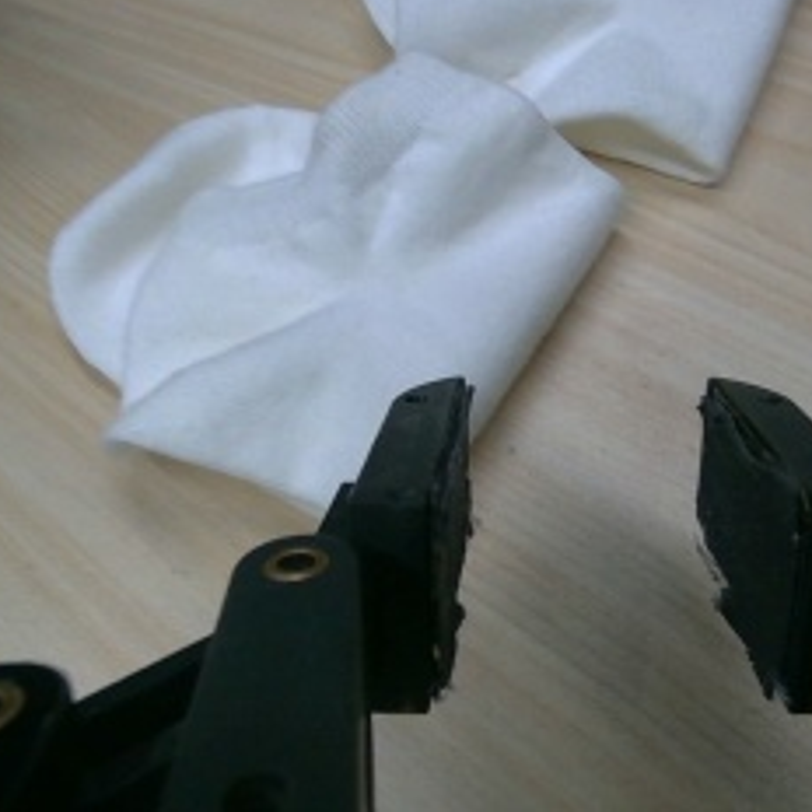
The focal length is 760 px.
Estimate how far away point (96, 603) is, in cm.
12.7
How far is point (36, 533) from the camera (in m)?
0.135
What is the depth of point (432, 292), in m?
0.133
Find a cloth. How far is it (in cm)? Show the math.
Pixel: (327, 260)
Edges: (119, 385), (574, 152)
Size in the image = √((574 - 119)² + (385 - 152)²) = 511 px
Actual size ≈ 9.5 cm
Depth = focal length · actual size / size in the image = 760 · 9.5 / 511 = 14.1 cm
